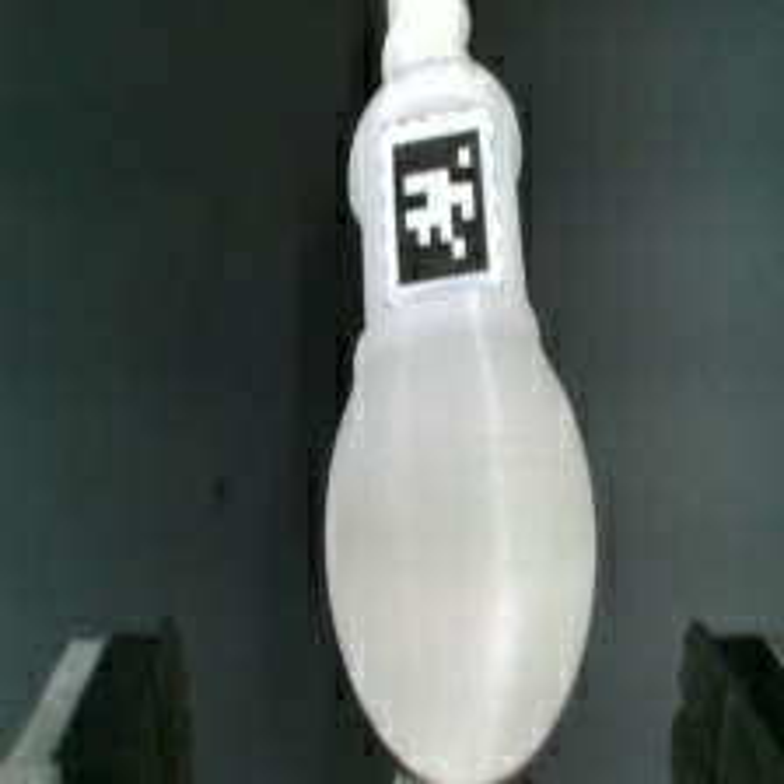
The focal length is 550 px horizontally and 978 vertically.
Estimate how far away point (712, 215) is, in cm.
16.6
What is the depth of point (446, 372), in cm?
11.0
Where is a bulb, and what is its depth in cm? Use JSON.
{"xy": [460, 540], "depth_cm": 10.4}
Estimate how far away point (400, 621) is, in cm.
10.5
